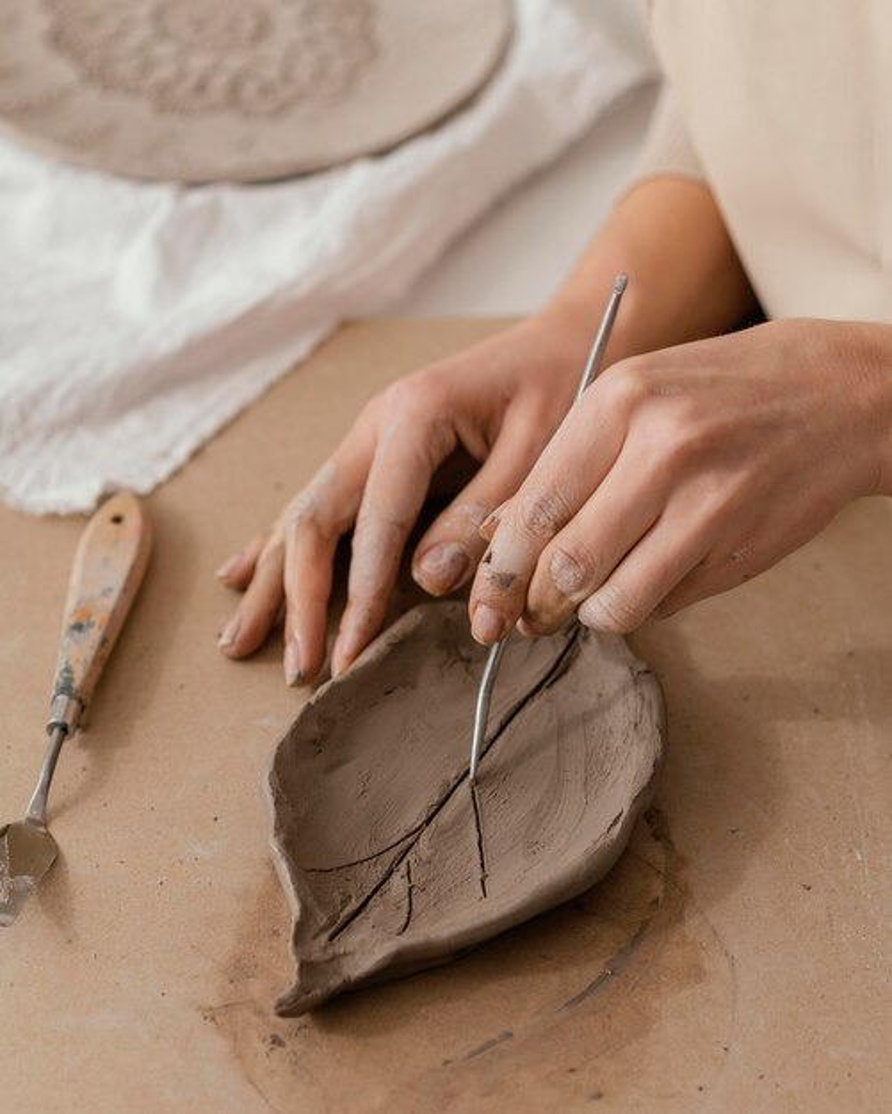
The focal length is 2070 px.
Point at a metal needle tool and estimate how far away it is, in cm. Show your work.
Pixel: (501, 645)
Edges: (472, 783), (622, 274)
Apparent size = √((622 − 472)² + (783 − 274)²) = 531 px
Real size ≈ 15.7 cm
Distance from the camera = focal length × real size ÷ apparent size = 2070 × 15.7 ÷ 531 = 61.2 cm
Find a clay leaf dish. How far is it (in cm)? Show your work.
Pixel: (422, 808)
Edges: (276, 1004), (640, 662)
Apparent size = √((640 − 276)² + (1004 − 662)²) = 499 px
Real size ≈ 14.7 cm
Distance from the camera = focal length × real size ÷ apparent size = 2070 × 14.7 ÷ 499 = 61.0 cm
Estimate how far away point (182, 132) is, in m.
0.879
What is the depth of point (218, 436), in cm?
76.6
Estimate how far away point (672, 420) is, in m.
0.569
